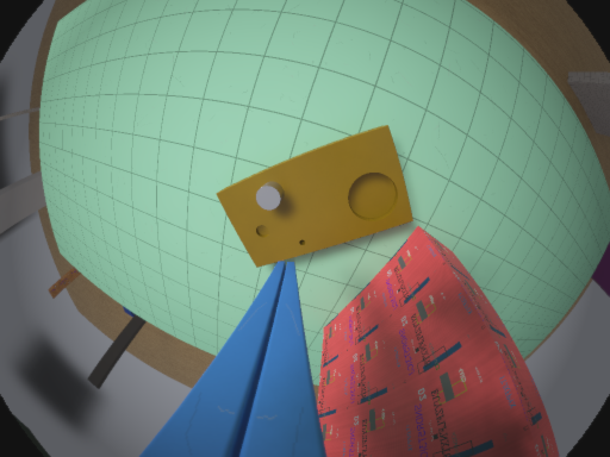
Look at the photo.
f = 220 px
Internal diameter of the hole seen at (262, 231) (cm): 1.0 centimetres
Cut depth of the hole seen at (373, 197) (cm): 0.6 centimetres
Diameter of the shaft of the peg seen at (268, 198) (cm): 1.6 centimetres
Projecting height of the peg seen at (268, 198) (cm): 1.2 centimetres
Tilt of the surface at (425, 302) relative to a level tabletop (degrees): 90 degrees
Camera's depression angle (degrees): 63 degrees
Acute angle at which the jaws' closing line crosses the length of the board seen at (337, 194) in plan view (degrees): 23 degrees
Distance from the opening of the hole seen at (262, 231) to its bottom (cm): 0.3 centimetres
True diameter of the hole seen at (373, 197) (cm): 3.4 centimetres
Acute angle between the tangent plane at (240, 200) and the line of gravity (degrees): 90 degrees
